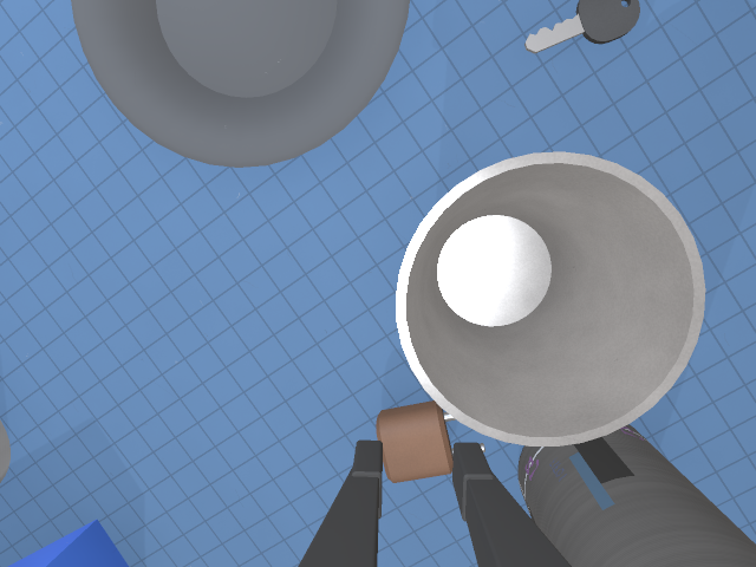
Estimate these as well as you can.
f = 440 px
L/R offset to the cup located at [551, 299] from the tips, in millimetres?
67 millimetres right
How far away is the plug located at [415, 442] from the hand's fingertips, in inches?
~3.1 inches
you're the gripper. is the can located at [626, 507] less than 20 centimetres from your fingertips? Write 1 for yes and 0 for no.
1
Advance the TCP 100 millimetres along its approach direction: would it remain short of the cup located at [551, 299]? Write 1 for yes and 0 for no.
0
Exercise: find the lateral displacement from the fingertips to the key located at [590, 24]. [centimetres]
8.0 centimetres right
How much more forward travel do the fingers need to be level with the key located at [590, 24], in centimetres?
~8.5 centimetres
